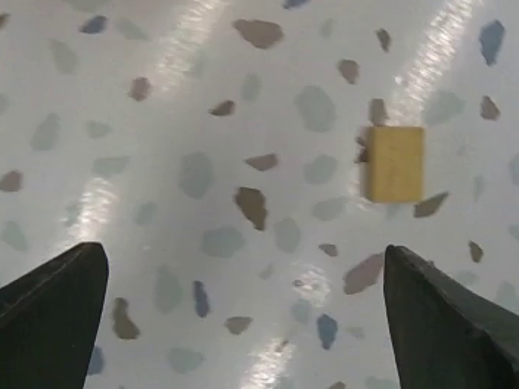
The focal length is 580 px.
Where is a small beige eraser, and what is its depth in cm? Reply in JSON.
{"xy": [394, 162], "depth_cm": 24.3}
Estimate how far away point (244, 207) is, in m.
0.249
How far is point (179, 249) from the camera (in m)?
0.247
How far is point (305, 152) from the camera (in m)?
0.250
